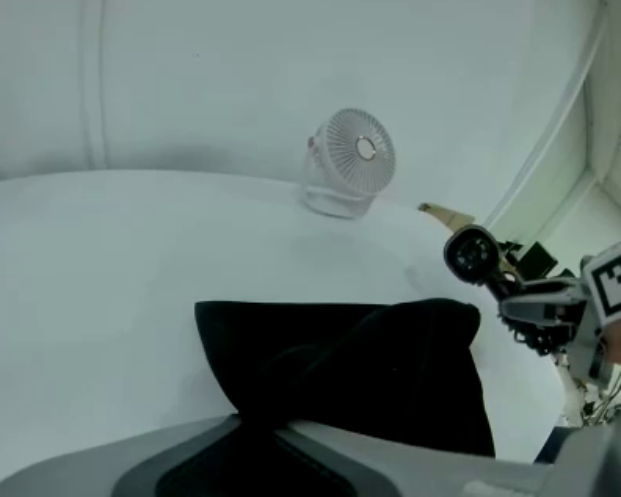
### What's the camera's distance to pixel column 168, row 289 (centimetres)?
19.7 centimetres

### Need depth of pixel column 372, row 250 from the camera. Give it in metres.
0.397 metres

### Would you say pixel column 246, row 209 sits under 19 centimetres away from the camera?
No

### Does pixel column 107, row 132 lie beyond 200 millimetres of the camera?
Yes

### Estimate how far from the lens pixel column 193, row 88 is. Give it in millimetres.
380 millimetres

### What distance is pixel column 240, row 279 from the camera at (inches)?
9.5 inches

